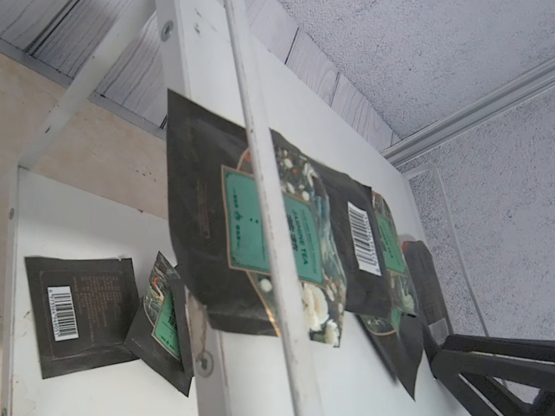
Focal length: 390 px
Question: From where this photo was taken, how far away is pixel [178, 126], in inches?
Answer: 5.4 in

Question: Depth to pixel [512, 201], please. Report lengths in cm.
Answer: 81.4 cm

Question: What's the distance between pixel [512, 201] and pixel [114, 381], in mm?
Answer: 766 mm

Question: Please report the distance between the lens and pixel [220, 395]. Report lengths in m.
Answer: 0.110 m

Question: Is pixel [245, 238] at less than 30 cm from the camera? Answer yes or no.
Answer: yes

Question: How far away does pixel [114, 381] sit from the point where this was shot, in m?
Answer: 0.251 m

